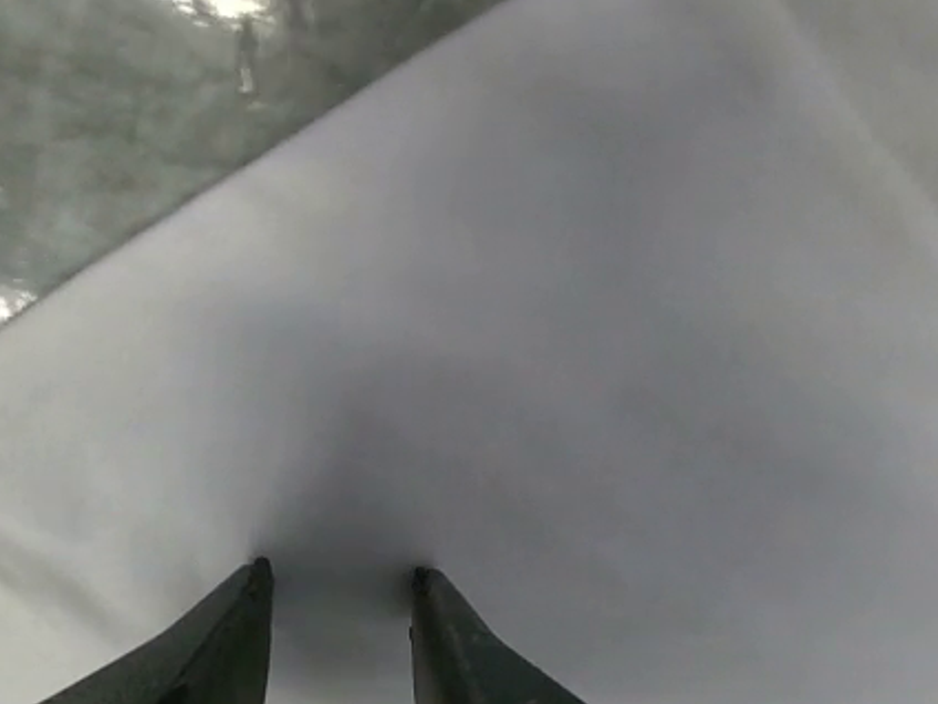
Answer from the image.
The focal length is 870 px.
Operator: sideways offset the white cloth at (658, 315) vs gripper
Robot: right: 4.8 centimeters
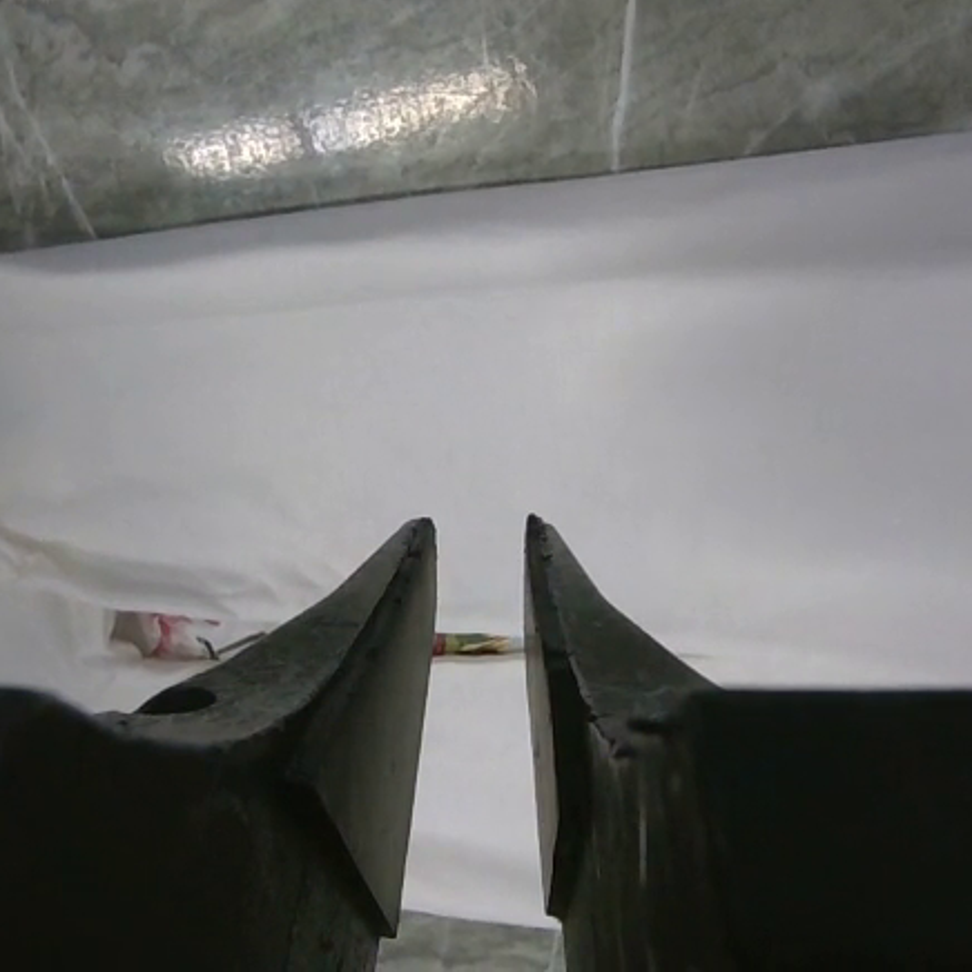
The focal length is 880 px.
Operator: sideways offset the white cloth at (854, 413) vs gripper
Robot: right: 8.9 centimeters
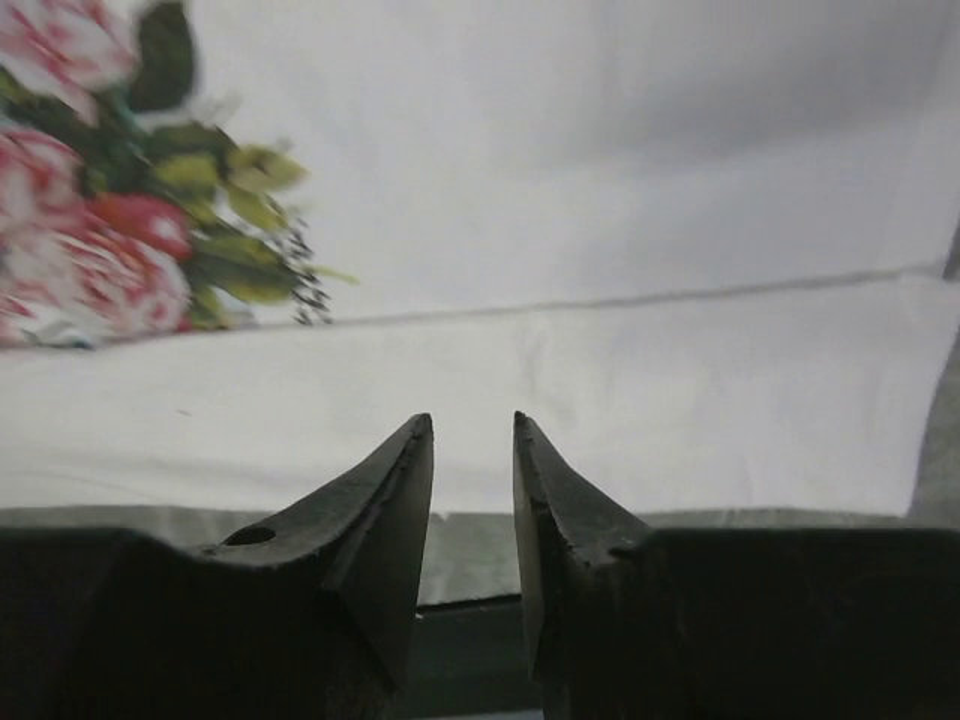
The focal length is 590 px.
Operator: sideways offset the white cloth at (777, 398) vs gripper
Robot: right: 13.2 centimeters
